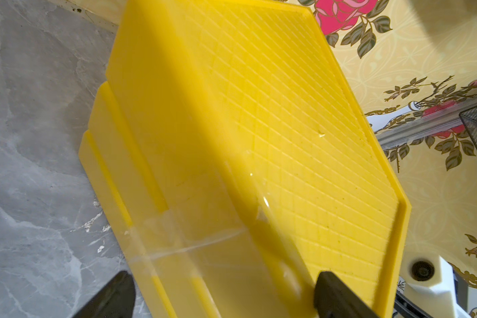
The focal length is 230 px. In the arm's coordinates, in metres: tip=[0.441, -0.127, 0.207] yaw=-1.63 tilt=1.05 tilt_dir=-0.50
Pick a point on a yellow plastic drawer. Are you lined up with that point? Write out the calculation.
Yellow plastic drawer: at (247, 186)
Going straight down, the gripper lands at: (110, 274)
Error right in the picture ~ -0.004 m
Error up in the picture ~ 0.034 m
Picture right, in the arm's axes = (cos(yaw), sin(yaw)) = (cos(-1.63), sin(-1.63)) = (-0.059, -0.998)
Picture up, in the arm's axes = (-sin(yaw), cos(yaw)) = (0.998, -0.059)
Move = error right * picture right + error up * picture up = -0.004 * (-0.059, -0.998) + 0.034 * (0.998, -0.059) = (0.034, 0.002) m
Target = tip + move = (0.441, -0.127) + (0.034, 0.002) = (0.475, -0.125) m
Distance to move = sqrt(0.034**2 + 0.002**2) = 0.034 m
Lined up (within 0.02 m)? 0.034 >= 0.02, so no
